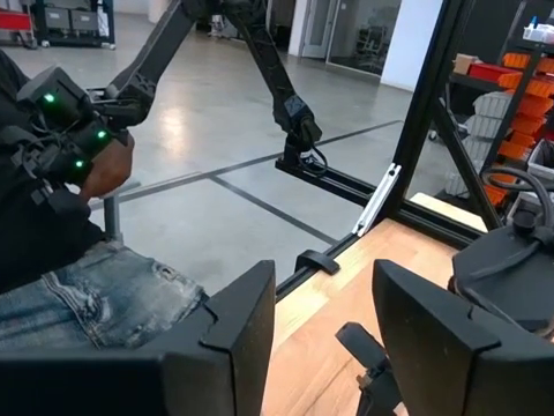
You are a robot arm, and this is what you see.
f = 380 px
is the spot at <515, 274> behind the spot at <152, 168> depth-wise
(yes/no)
No.
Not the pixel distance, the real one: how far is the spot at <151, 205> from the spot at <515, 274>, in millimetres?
2152
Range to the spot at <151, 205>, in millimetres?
2188
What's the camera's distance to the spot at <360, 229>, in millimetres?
652
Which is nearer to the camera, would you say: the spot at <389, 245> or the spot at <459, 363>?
spot at <459, 363>
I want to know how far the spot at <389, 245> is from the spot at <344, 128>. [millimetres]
3351
